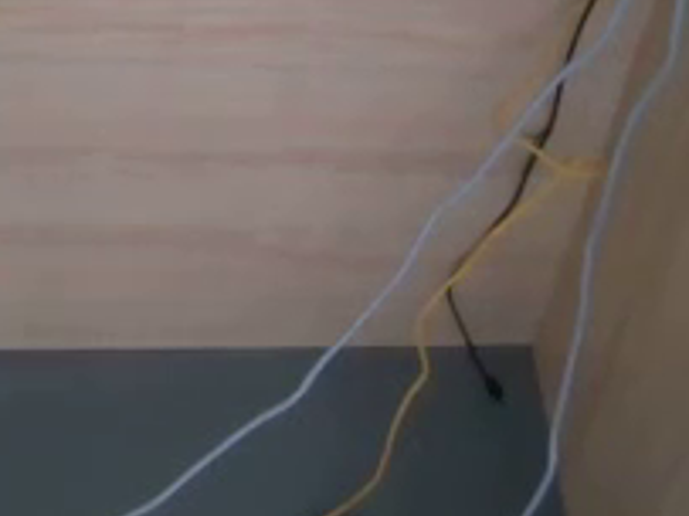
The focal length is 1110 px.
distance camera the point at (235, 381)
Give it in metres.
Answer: approximately 1.30 m
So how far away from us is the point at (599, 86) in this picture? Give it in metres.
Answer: approximately 1.04 m
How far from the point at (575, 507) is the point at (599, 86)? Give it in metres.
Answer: approximately 0.45 m
